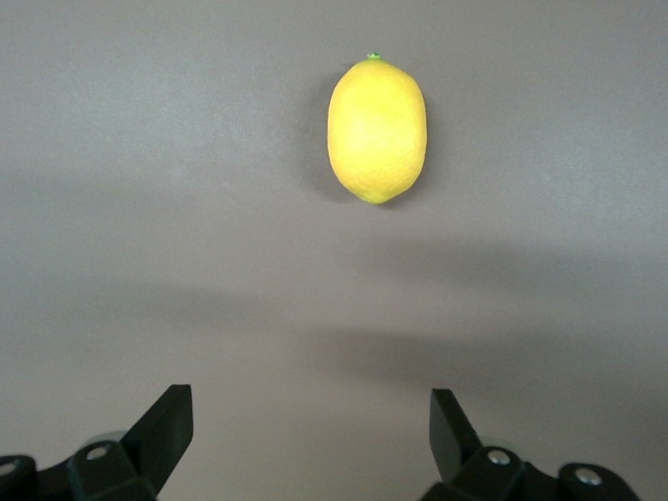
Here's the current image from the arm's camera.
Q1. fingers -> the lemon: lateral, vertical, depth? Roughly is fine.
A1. 3 cm right, 13 cm up, 7 cm forward

